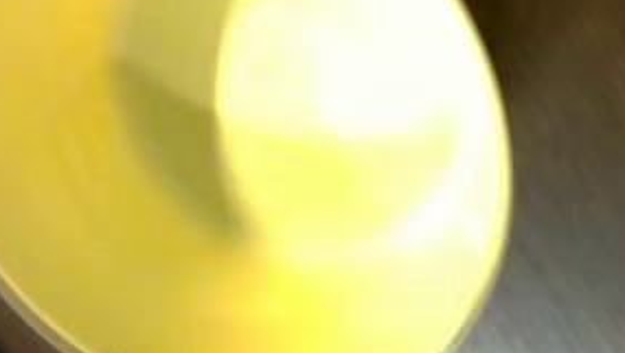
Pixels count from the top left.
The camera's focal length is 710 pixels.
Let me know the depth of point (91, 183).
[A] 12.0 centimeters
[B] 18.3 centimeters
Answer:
[B] 18.3 centimeters
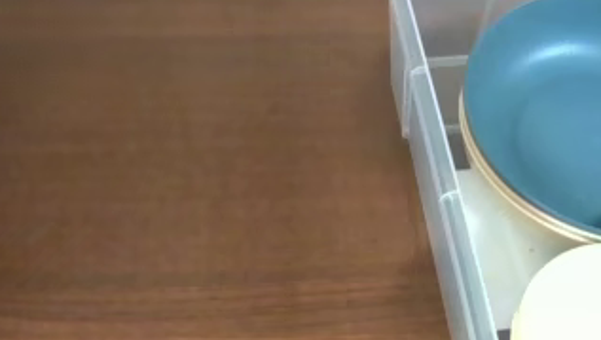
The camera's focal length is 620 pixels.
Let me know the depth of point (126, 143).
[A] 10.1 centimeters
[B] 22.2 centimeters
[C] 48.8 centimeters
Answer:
[C] 48.8 centimeters
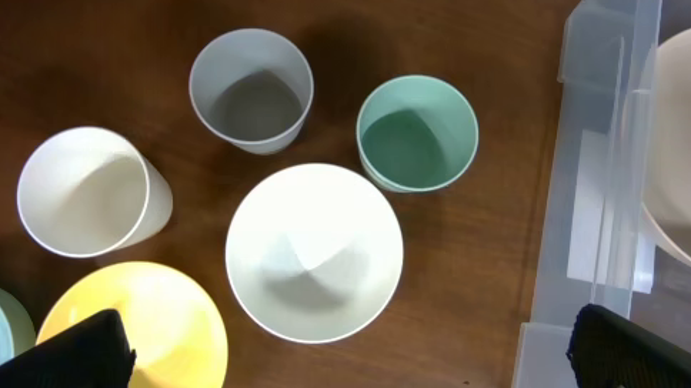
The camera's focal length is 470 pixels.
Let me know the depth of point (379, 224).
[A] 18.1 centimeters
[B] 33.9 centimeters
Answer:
[B] 33.9 centimeters
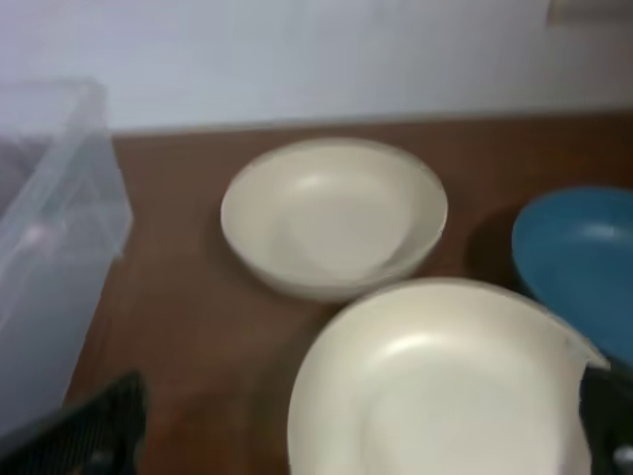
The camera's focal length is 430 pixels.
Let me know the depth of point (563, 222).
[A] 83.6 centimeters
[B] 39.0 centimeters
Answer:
[B] 39.0 centimeters
